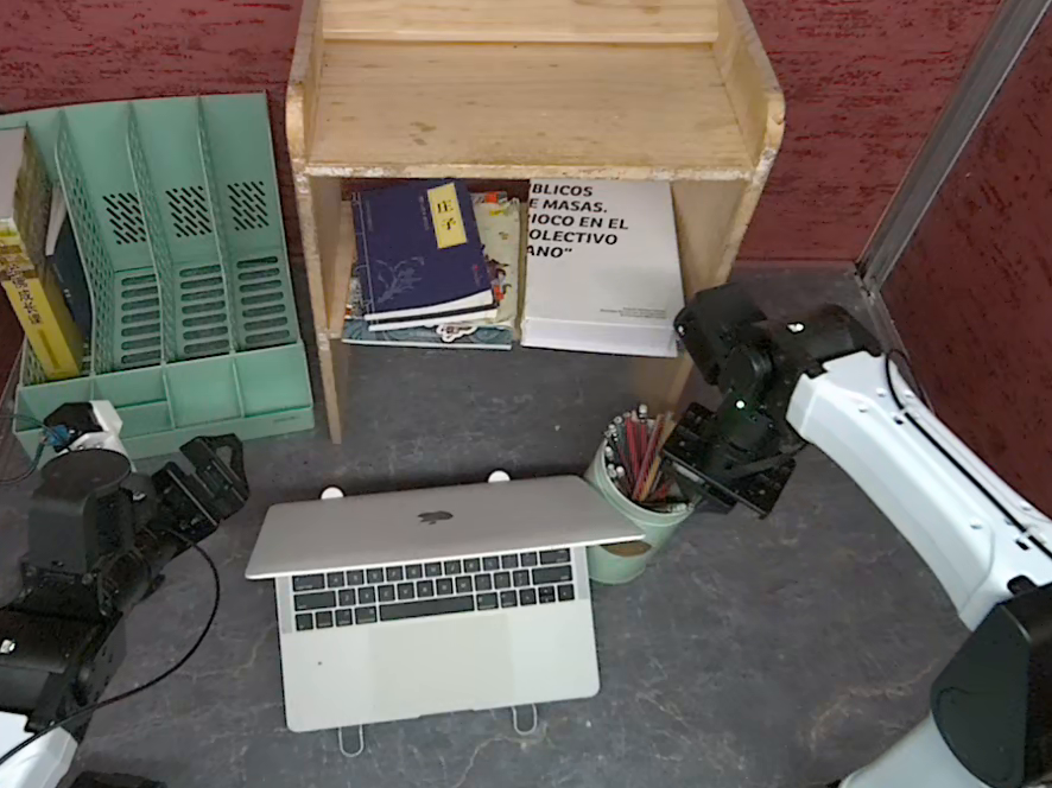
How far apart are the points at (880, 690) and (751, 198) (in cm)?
52.1
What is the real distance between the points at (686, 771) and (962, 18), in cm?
87.3
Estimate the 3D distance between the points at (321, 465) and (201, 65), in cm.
49.8
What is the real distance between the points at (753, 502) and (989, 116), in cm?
64.8
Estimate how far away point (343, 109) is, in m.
0.762
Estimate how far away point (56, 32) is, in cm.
99.6
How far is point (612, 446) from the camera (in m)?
0.827
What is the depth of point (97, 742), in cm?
82.9
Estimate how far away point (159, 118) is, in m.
1.050
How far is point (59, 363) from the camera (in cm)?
106.0
